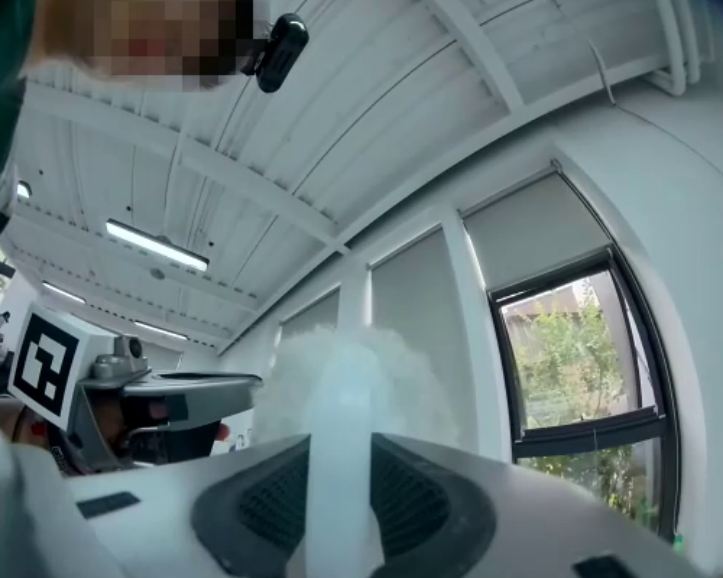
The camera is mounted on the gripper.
(1) Pixel (328, 292) from pixel (516, 425), distance? Give it in m.
Solution: 1.88 m
(2) Pixel (477, 185) is how far from the camera? Give it in m.
Solution: 1.25 m
(3) Depth to pixel (381, 217), please. Give it in m.
Solution: 1.82 m
(4) Compared to pixel (525, 204), how much farther from the lens is pixel (288, 246)? Give it in m.
Solution: 1.05 m
(5) How far from the camera would you say pixel (328, 292) is? Give it in m.
Solution: 2.21 m
